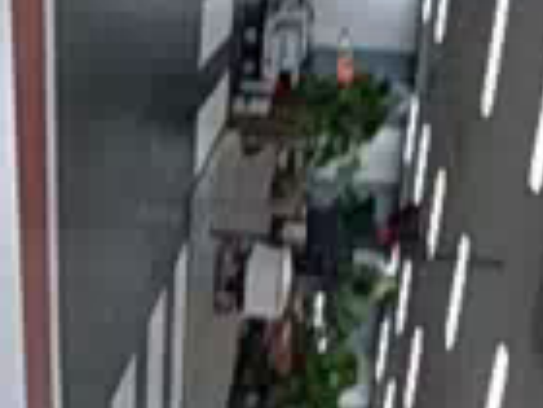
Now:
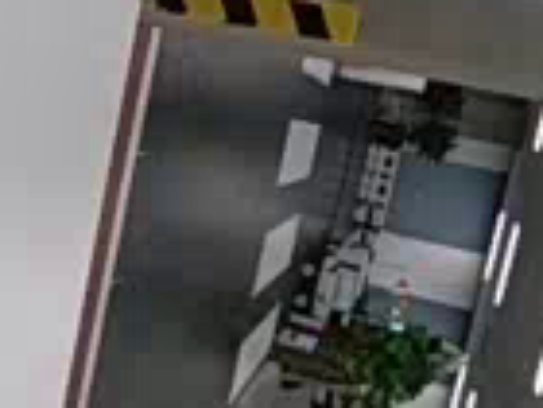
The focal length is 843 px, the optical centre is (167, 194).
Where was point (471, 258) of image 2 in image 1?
[408, 1]
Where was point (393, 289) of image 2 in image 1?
[337, 44]
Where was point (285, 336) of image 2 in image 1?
[238, 103]
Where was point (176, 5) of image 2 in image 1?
out of view
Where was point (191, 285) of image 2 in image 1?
[137, 56]
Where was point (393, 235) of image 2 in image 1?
out of view
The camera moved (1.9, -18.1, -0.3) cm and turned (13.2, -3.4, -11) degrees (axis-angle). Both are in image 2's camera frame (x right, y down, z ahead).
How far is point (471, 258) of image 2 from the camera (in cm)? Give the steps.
In image 1: (408, 1)
Lens distortion: small
Without the rotation = (408, 1) rotated by (-13.2, 3.4, 11) degrees = (472, 250)
Disparity in y = 250 − 258 = -8 px, too small to triangulate
Estimated depth ≈ 1400.5 cm
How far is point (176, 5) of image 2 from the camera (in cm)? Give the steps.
In image 1: out of view, so can't triangulate
Estimated depth ≈ 220.8 cm
